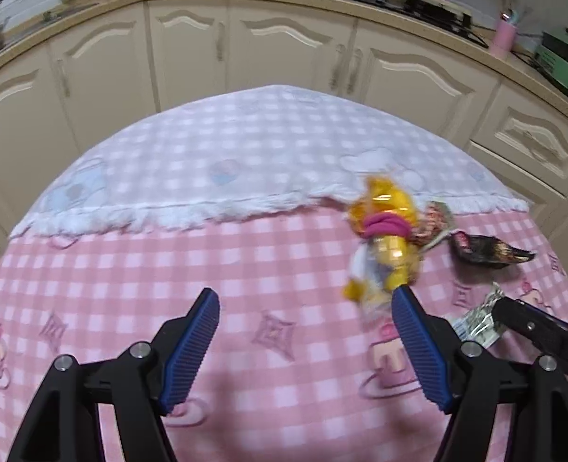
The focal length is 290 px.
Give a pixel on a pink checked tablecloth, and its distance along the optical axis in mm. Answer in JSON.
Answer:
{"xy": [161, 269], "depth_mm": 187}

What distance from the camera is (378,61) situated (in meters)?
0.638

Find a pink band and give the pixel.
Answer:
(386, 224)

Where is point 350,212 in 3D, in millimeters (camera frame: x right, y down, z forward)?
(51, -14, 219)

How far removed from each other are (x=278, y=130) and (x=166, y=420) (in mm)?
271

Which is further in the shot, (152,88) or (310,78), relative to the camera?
(152,88)

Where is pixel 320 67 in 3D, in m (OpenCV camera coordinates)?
(0.097, -0.465, 0.726)

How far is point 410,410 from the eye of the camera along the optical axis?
0.456 ft

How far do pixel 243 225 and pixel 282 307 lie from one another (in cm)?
7.0

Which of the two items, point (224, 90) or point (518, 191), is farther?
point (224, 90)

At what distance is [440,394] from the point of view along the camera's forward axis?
2.39 inches

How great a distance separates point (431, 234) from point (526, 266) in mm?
125

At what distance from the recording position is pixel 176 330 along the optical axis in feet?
0.285

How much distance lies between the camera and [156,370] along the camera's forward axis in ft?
0.232

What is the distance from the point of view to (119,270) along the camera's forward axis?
0.596 ft

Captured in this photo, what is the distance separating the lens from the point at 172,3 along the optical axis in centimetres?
72.3

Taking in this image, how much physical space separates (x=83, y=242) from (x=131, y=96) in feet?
3.472

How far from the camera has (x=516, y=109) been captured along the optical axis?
524 millimetres

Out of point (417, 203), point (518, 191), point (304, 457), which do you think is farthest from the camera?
point (518, 191)
